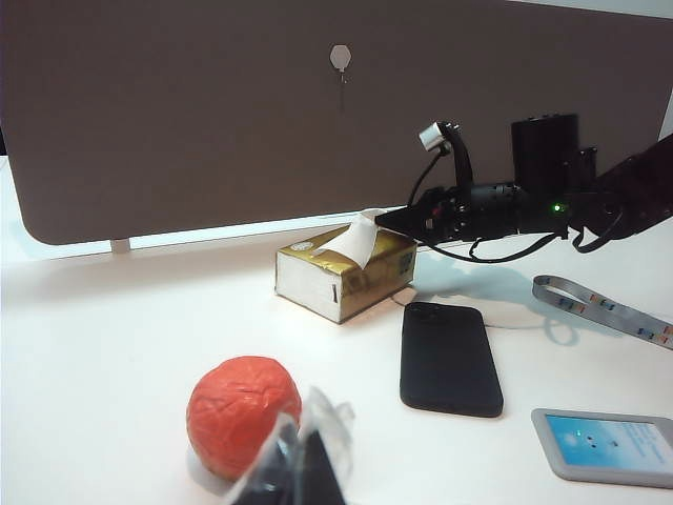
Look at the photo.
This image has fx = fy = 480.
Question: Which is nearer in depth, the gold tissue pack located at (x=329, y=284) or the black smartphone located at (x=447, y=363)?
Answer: the black smartphone

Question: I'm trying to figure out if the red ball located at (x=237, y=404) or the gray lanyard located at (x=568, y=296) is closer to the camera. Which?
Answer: the red ball

